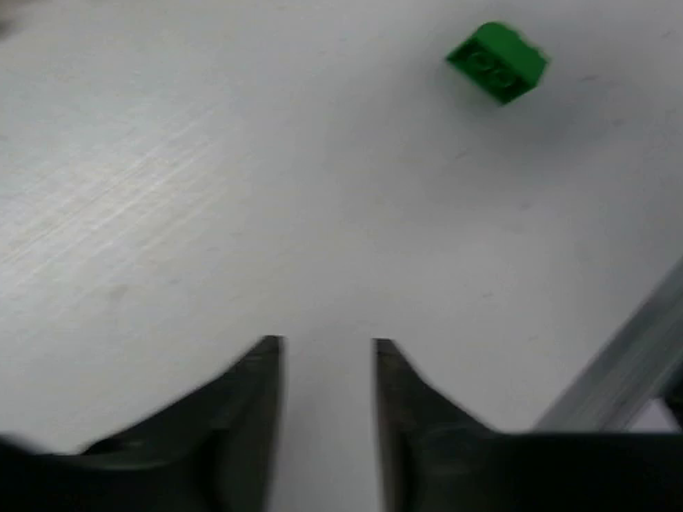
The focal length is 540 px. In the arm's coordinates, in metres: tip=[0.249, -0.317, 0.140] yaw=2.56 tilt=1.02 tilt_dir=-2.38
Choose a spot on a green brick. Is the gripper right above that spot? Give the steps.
Green brick: pixel (501, 62)
Spot straight below the gripper: (248, 345)
Gap right in the picture ≈ 0.134 m
Gap up in the picture ≈ 0.159 m
Picture right, in the arm's axes = (cos(yaw), sin(yaw)) = (cos(2.56), sin(2.56)) = (-0.836, 0.549)
Picture up, in the arm's axes = (-sin(yaw), cos(yaw)) = (-0.549, -0.836)
Move = gap right * picture right + gap up * picture up = 0.134 * (-0.836, 0.549) + 0.159 * (-0.549, -0.836) = (-0.199, -0.059) m
Target = tip + move = (0.249, -0.317) + (-0.199, -0.059) = (0.050, -0.376) m
Distance to move = sqrt((-0.199)^2 + (-0.059)^2) = 0.208 m
Lined up (within 0.02 m)? 0.208 >= 0.02, so no
